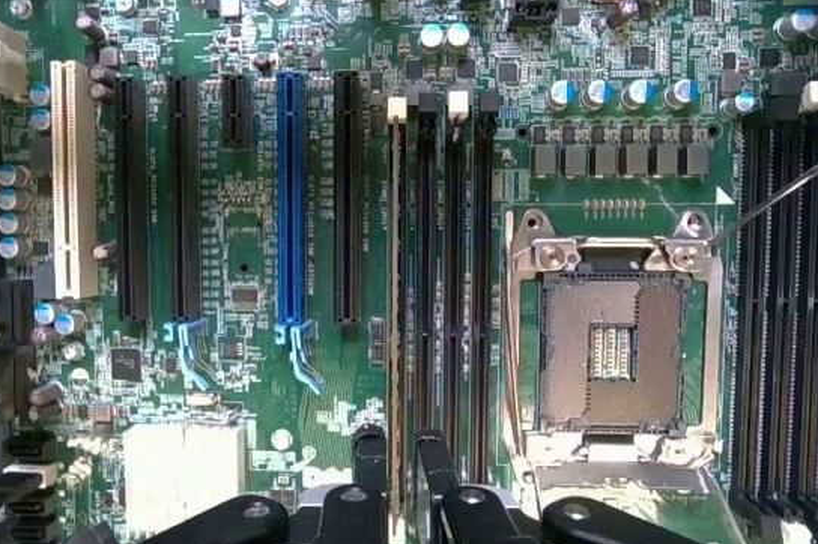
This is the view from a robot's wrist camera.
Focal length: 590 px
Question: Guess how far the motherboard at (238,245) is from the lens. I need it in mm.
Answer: Depth: 224 millimeters.

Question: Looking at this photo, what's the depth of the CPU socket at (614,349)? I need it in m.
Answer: The camera is 0.213 meters from the CPU socket at (614,349).

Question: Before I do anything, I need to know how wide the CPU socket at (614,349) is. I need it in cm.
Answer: 7.7 centimeters, roughly.

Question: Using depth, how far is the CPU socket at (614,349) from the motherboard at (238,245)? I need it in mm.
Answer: Somewhere around 143 millimeters.

